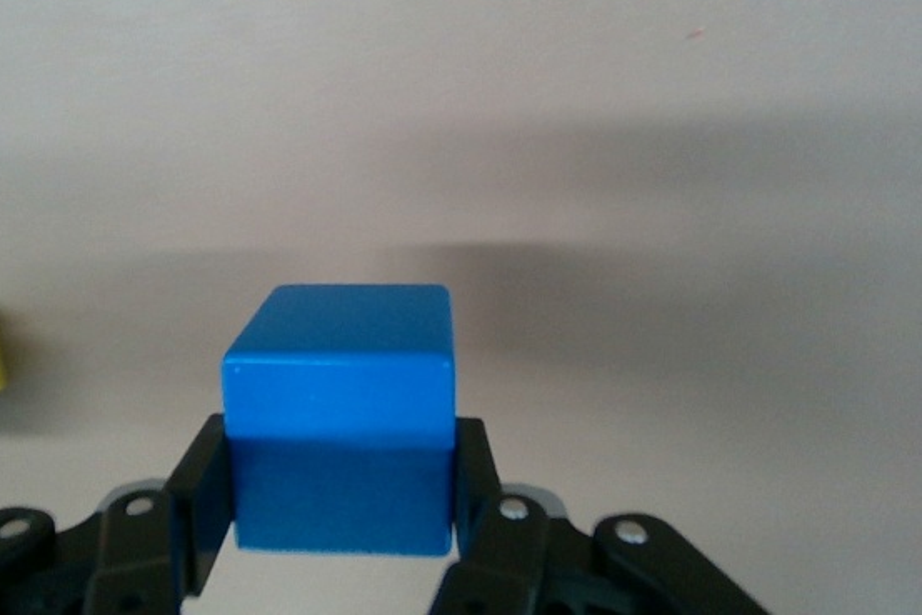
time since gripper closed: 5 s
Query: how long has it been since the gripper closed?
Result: 5 seconds
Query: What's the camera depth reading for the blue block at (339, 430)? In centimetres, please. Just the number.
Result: 13.8
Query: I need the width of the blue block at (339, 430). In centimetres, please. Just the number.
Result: 5.0
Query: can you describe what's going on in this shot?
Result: a black gripper has a blue block between its two fingers, over a plain pale greyish surface. there are blurry shadows off to the right, and a bit of something yellow peeks in at the left edge.
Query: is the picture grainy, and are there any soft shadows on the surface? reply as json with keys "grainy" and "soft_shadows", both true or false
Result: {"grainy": true, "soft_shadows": true}
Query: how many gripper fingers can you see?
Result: two fingers
